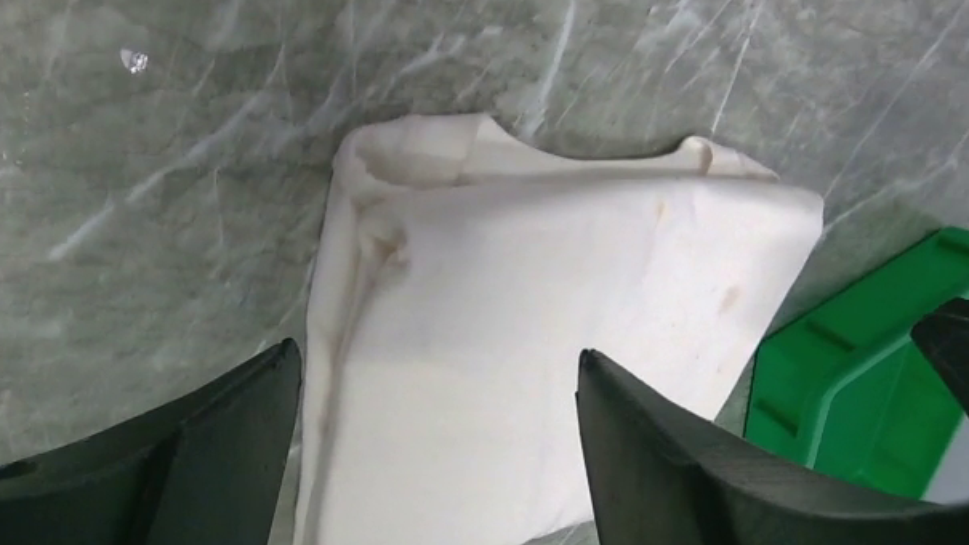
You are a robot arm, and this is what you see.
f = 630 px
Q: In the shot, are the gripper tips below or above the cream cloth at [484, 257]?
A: In the shot, the gripper tips are below the cream cloth at [484, 257].
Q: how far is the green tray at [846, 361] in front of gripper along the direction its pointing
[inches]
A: Around 5.4 inches to go.
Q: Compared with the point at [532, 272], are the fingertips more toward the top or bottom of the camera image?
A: The fingertips are closer to the bottom edge than the point at [532, 272].
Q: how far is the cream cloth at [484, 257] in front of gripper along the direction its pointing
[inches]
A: Around 2.6 inches to go.
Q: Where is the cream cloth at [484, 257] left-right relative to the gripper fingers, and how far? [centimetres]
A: I'd say 1.3 centimetres to the right.
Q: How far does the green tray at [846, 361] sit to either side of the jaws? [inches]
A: 9.8 inches to the right to line up with the green tray at [846, 361].
